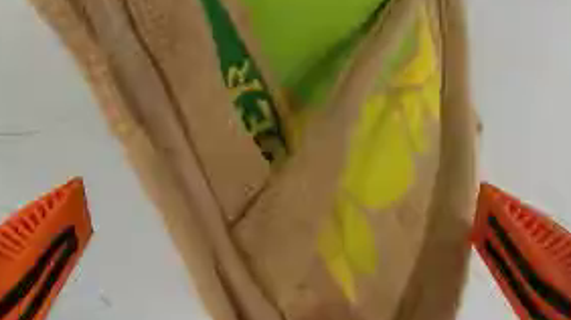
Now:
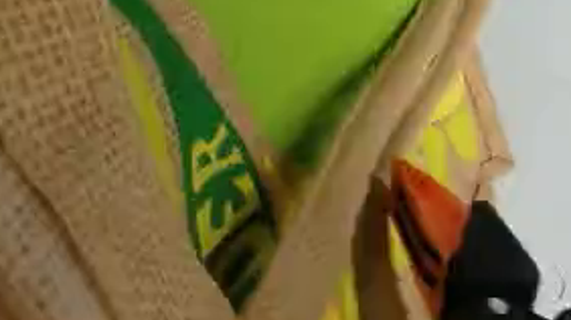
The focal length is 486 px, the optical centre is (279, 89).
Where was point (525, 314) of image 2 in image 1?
moved
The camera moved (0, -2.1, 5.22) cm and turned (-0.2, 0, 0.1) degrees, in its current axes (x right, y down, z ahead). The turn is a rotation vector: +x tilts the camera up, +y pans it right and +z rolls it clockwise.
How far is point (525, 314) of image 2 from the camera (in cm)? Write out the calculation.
Match in image 1: it moved, so can't triangulate
Depth: about 12.3 cm
